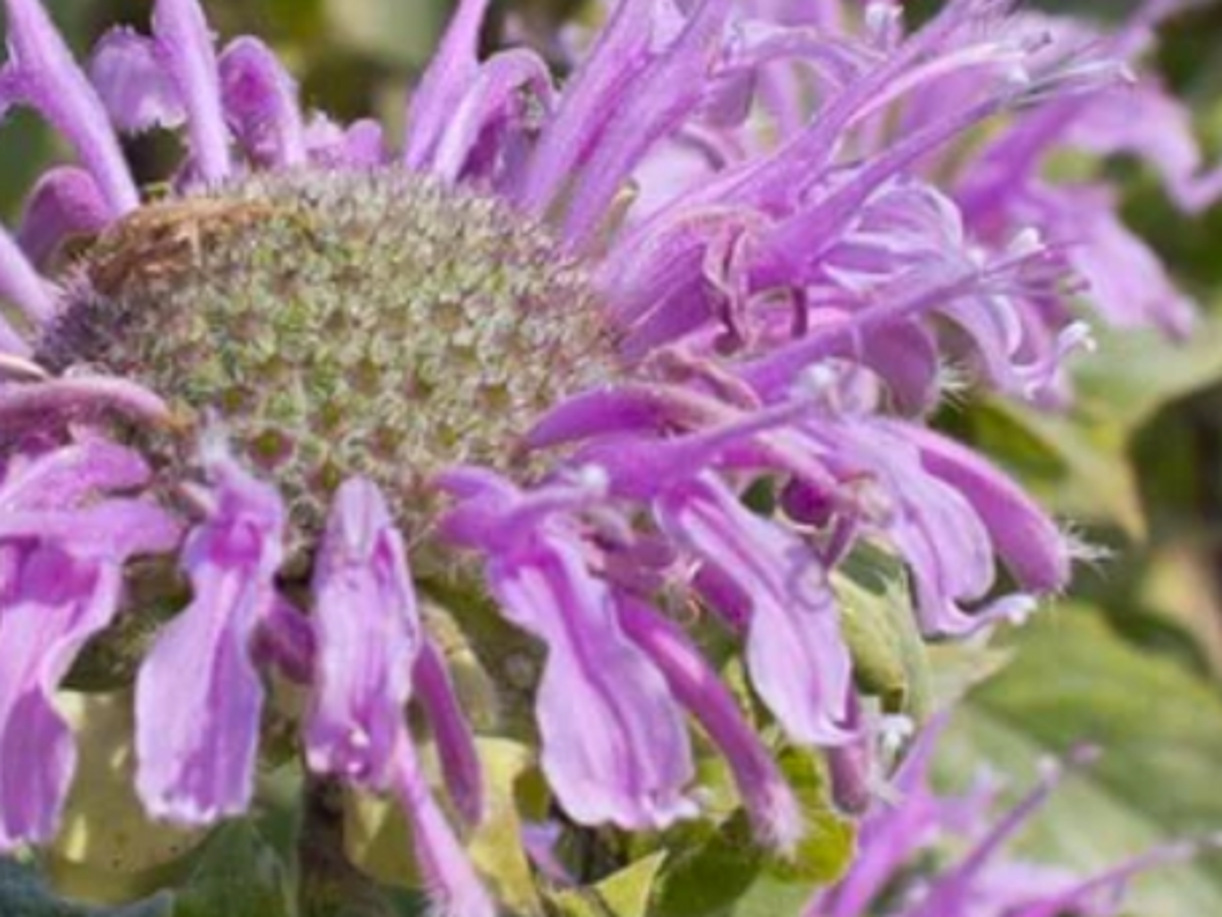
Checking the point at (829, 475) against the point at (148, 60), the farther from the camera turns out to be the point at (148, 60).
The bumpy seed head at pixel (341, 325) lies at roughly 8 inches from the camera.
Along the camera's viewing axis, the point at (341, 371) is 8 inches out.
The point at (494, 701) has a depth from the camera of 8 inches.
